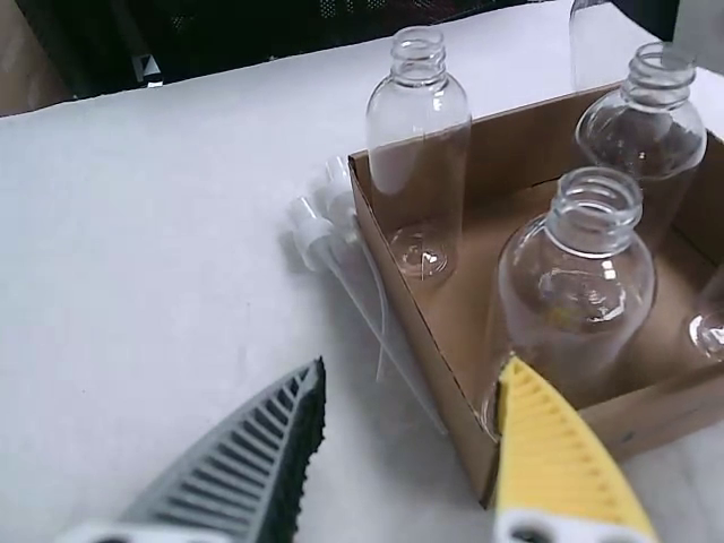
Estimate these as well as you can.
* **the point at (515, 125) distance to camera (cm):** 23
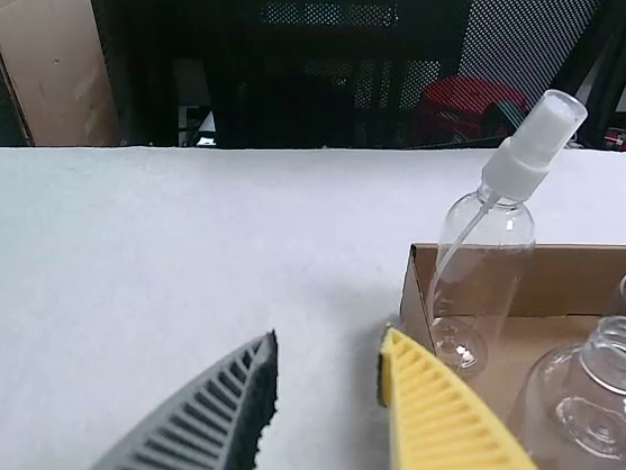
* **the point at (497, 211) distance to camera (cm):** 20
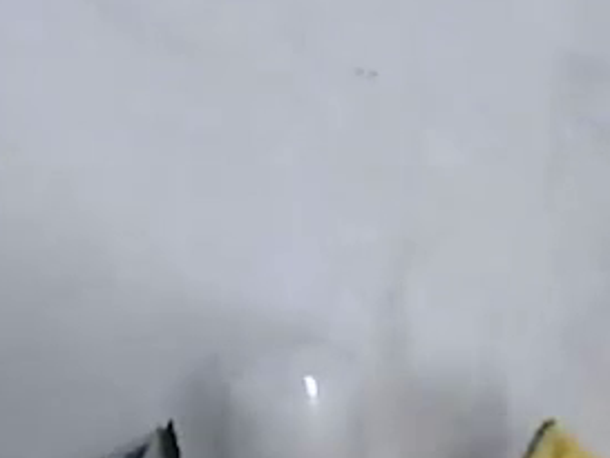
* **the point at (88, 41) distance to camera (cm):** 11
